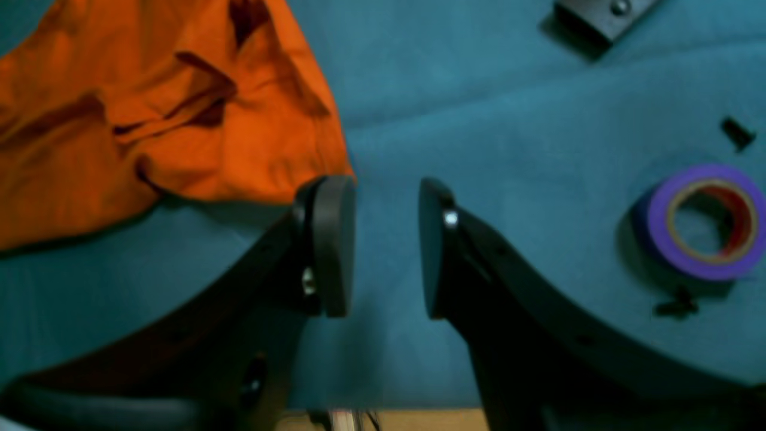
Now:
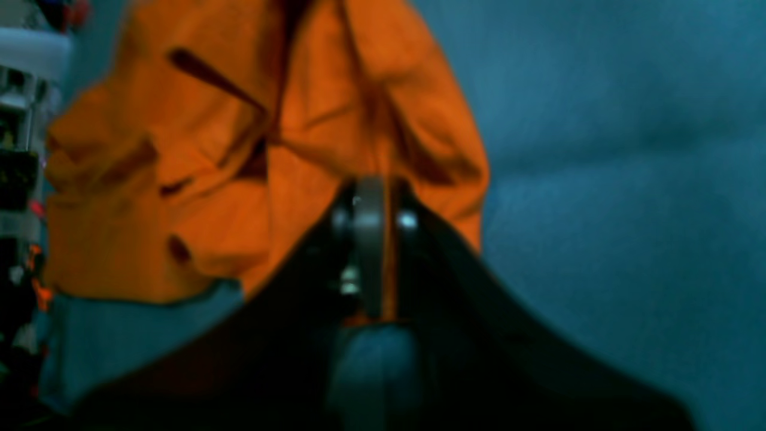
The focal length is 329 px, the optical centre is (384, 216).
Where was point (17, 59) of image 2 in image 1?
out of view
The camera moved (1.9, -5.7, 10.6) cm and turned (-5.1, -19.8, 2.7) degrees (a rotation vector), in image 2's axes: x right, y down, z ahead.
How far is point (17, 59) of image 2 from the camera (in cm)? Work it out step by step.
Match in image 1: out of view, so can't triangulate
Depth by eye ≈ 48.7 cm
